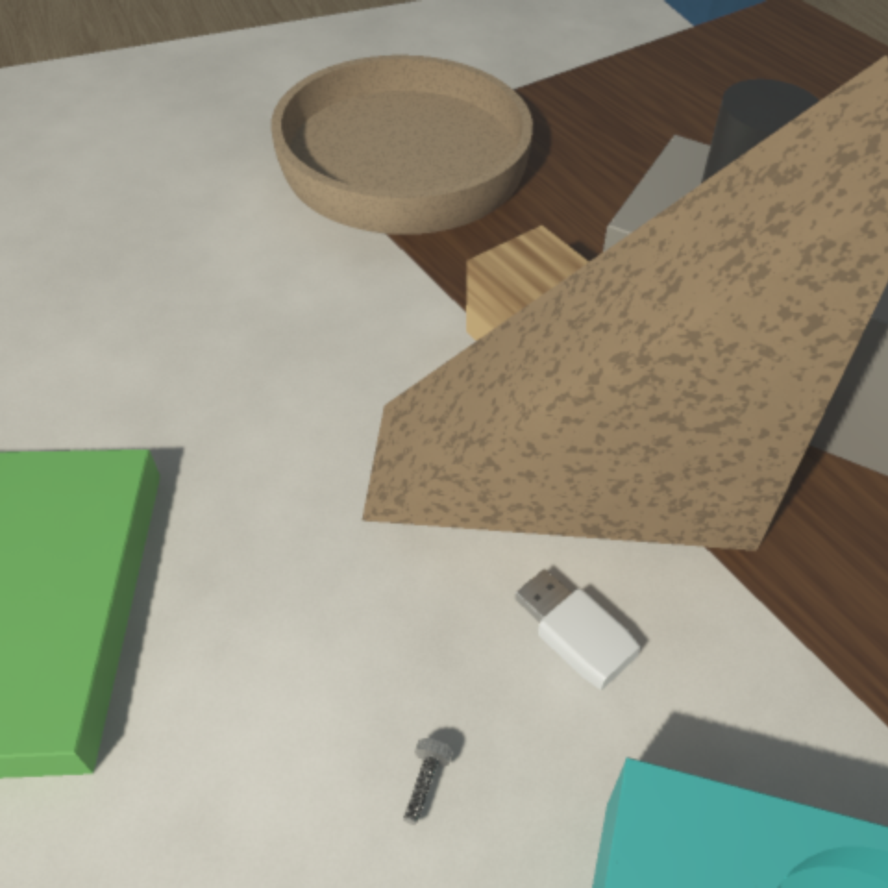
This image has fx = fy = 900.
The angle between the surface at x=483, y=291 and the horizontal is 90°.
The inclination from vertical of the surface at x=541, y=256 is 90°.
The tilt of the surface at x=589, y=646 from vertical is 90°.
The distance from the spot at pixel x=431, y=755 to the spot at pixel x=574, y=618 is 5.4 cm.
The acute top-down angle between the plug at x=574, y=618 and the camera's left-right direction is 49°.
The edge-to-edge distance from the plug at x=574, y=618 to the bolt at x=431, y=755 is 4.1 cm.
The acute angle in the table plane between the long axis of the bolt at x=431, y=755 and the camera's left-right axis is 71°.
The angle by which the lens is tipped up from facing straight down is 39°.
